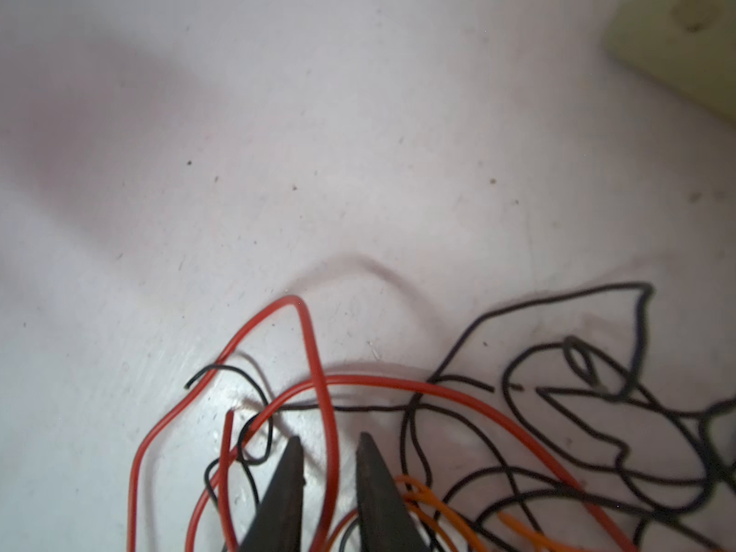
Need depth of pixel [139, 307] from the camera.
=> 12.6 centimeters
Of pixel [617, 391] and pixel [31, 87], which lies nearer to the camera?
=> pixel [617, 391]
Estimate how far pixel [267, 227] lies from pixel [139, 307] in the physical scene.
=> 7.0 centimeters
how far away is pixel [221, 496] from the camera in this shot
=> 10.9 centimeters
